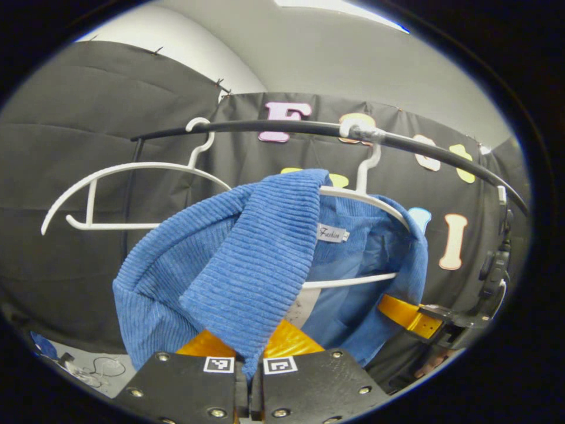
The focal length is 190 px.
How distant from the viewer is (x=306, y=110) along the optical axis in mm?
958

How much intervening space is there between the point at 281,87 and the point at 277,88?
0.203 ft

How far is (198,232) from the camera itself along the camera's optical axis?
122 mm

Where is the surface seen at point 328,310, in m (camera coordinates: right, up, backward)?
(0.064, -0.140, -0.204)

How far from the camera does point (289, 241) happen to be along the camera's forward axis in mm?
109

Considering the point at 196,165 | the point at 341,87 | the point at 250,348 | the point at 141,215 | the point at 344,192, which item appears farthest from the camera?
the point at 341,87

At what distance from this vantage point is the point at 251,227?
11.1 centimetres

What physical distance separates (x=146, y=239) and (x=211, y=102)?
1.363m

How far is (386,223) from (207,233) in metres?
0.209

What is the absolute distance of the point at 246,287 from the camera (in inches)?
3.48

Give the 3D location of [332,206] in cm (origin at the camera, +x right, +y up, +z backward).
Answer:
(5.3, 0.6, -19.1)

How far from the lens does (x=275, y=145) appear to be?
0.985m

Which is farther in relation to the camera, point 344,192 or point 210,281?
point 344,192

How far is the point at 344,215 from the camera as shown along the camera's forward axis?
7.90 inches

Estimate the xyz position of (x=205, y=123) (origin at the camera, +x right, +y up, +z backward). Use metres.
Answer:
(-0.117, 0.164, -0.252)

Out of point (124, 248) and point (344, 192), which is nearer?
point (344, 192)

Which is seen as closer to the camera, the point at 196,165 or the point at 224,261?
the point at 224,261

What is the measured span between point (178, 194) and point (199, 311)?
1.017 m

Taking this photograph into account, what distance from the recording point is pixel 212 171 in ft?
3.247

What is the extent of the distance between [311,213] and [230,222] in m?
0.058

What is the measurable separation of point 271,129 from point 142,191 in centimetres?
84.4

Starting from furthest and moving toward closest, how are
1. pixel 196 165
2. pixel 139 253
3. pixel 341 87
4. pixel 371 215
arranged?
pixel 341 87, pixel 196 165, pixel 371 215, pixel 139 253

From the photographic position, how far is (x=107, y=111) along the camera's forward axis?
0.458 meters
